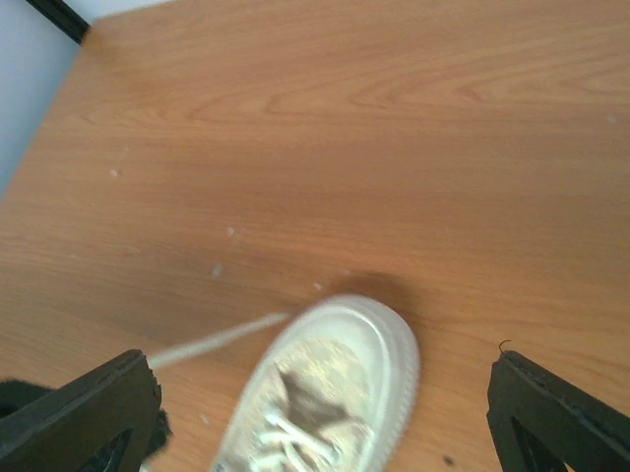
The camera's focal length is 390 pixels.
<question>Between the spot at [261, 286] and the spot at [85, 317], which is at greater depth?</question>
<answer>the spot at [85, 317]</answer>
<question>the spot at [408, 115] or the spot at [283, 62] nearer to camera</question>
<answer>the spot at [408, 115]</answer>
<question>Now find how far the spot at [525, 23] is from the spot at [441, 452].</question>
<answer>0.334 metres</answer>
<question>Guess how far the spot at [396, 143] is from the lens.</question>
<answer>0.323 metres</answer>
